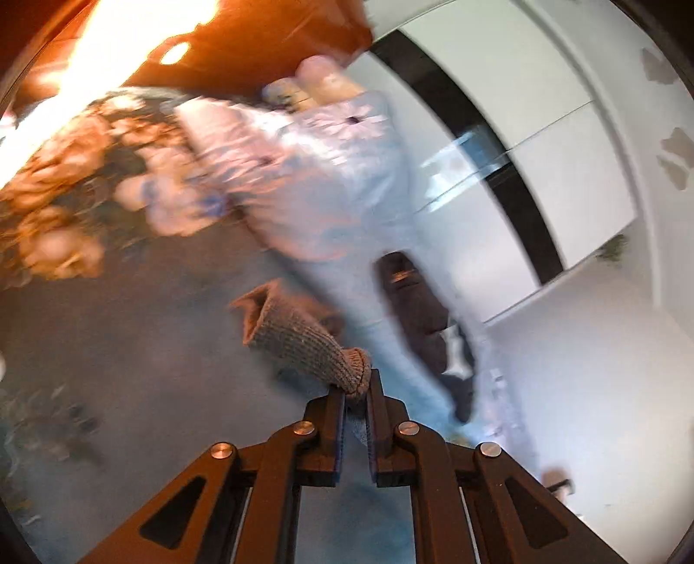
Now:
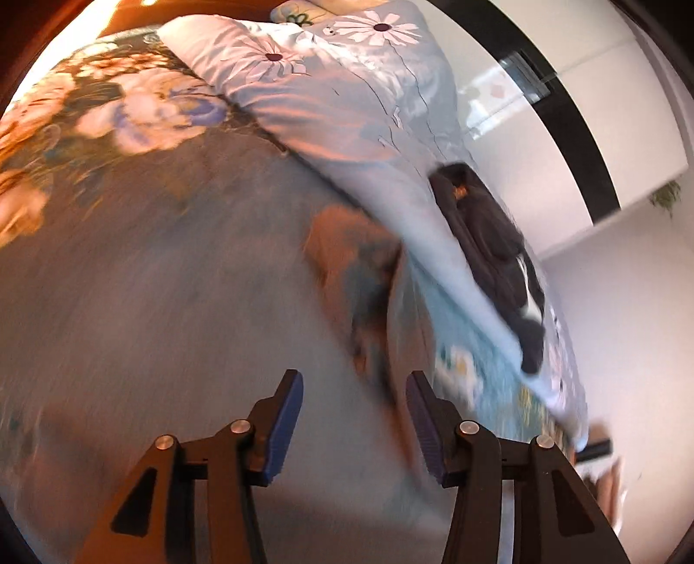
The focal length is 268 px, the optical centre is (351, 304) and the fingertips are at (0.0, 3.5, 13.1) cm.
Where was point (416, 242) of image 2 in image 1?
[358, 320]
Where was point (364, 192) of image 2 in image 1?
[321, 285]
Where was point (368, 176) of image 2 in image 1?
[325, 272]
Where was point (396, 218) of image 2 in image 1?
[344, 304]
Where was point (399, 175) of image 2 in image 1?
[348, 269]
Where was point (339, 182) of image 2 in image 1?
[305, 277]
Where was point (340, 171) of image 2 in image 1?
[305, 269]
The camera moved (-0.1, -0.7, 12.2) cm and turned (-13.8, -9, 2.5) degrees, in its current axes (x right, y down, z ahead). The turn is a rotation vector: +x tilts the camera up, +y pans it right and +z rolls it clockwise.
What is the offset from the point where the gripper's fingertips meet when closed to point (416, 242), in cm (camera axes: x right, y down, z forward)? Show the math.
In image 1: (358, 320)
Lens distortion: too large to triangulate
Estimated depth ≈ 32.4 cm
Right of the camera ≈ 8.2 cm
Down from the camera ≈ -7.8 cm
Offset = (right, down, depth) − fingertips = (8.2, -7.8, 32.4) − (0.0, 3.5, 13.1) = (8.2, -11.3, 19.3) cm
Would the fingertips close on that exact spot? no
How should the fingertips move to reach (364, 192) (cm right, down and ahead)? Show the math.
In image 1: (321, 285)
Lens distortion: too large to triangulate
Estimated depth ≈ 28.9 cm
Right of the camera ≈ 1.4 cm
Down from the camera ≈ -12.9 cm
Offset = (right, down, depth) − fingertips = (1.4, -12.9, 28.9) − (0.0, 3.5, 13.1) = (1.4, -16.4, 15.8) cm
Would the fingertips close on that exact spot? no
